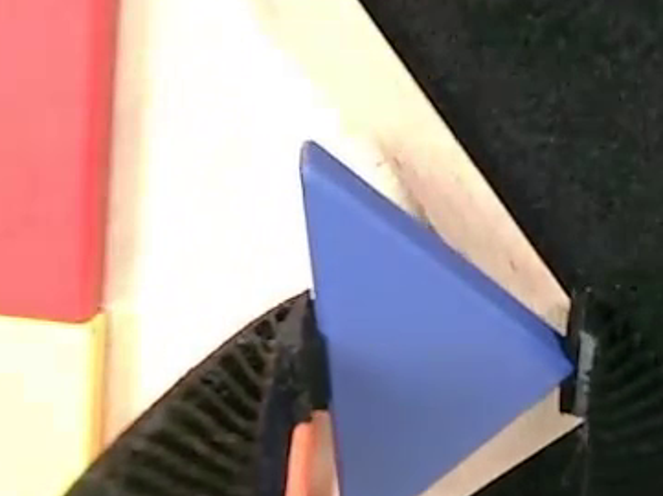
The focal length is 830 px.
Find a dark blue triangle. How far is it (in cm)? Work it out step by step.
Location: (438, 359)
Opposite edges: (325, 344), (535, 316)
Span in pixels = sqrt((535 - 325)^2 + (344 - 316)^2) = 212 px
Real span ≈ 3.2 cm
Distance = focal length * real span / span in pixels = 830 * 3.2 / 212 = 12.5 cm
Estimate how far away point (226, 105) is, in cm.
12.8
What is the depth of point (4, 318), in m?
0.129
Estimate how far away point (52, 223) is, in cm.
12.5
